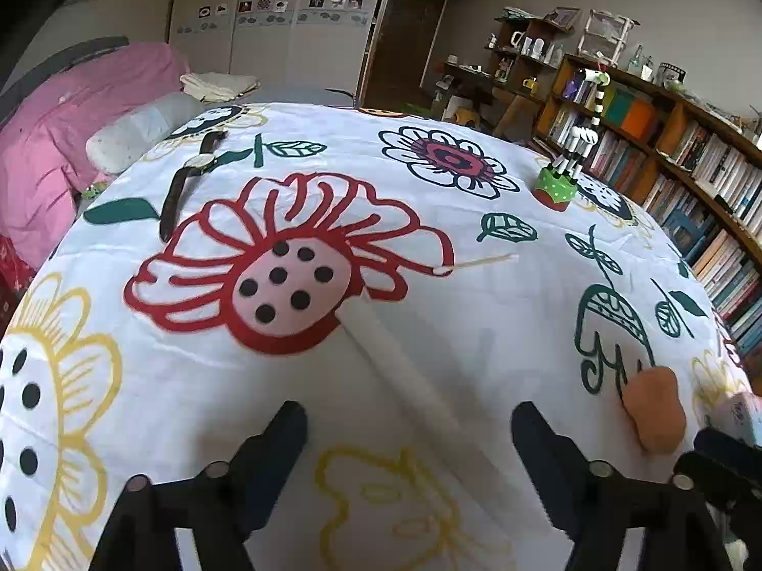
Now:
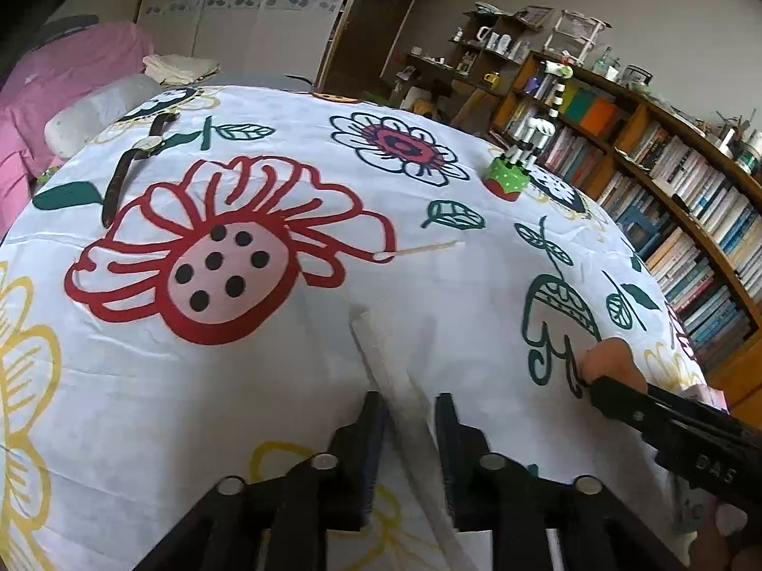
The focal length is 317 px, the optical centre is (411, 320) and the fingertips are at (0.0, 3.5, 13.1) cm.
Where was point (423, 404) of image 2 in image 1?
[482, 413]
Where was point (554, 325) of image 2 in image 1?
[605, 334]
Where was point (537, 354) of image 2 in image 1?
[590, 364]
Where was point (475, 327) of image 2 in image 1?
[531, 338]
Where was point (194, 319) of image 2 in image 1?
[261, 330]
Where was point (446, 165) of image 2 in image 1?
[496, 176]
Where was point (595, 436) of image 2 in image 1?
[645, 444]
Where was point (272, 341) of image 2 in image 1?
[338, 352]
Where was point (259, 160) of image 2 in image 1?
[314, 177]
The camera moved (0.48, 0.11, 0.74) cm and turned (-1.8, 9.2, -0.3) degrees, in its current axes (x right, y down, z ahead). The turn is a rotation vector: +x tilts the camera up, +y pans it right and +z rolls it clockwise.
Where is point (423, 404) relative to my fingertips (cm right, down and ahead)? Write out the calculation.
Match in image 1: (482, 413)
Lens distortion: small
Without the rotation = (482, 413) rotated by (1.8, -9.2, 0.3) degrees = (429, 401)
Disparity in x = 429 - 423 = 6 px, too small to triangulate
Depth ≈ 13.7 cm
Right of the camera ≈ 0.5 cm
Down from the camera ≈ 3.8 cm
Offset = (right, down, depth) - fingertips = (0.5, 3.8, 13.7) - (0.0, 3.5, 13.1) = (0.5, 0.3, 0.6) cm
Would closing now pinch that exact spot? maybe
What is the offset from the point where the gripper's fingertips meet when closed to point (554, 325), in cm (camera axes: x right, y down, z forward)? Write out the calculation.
Match in image 1: (605, 334)
Lens distortion: too large to triangulate
Depth ≈ 21.0 cm
Right of the camera ≈ 10.2 cm
Down from the camera ≈ 0.3 cm
Offset = (right, down, depth) - fingertips = (10.2, 0.3, 21.0) - (0.0, 3.5, 13.1) = (10.2, -3.2, 7.9) cm
Would closing now pinch that exact spot? no
